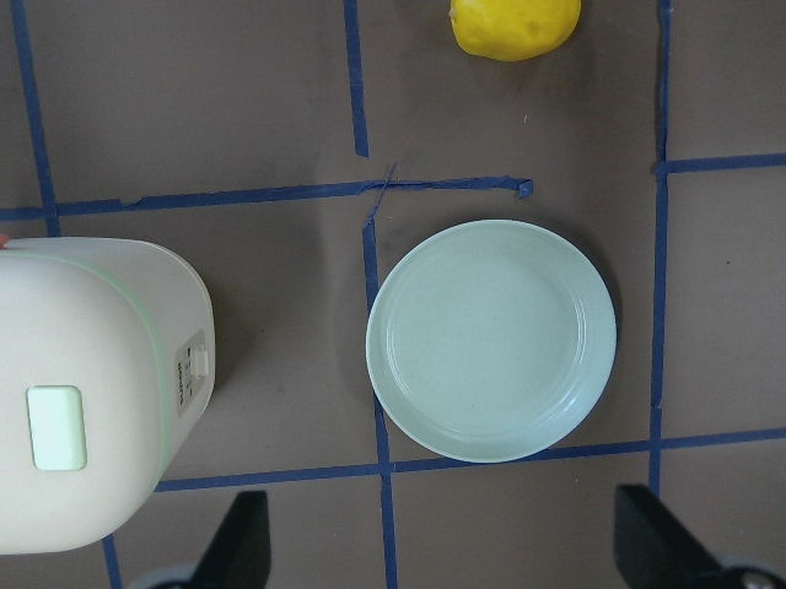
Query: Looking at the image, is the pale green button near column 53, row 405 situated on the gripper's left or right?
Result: left
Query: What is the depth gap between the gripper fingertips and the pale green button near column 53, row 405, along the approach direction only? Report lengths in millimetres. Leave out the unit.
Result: 121
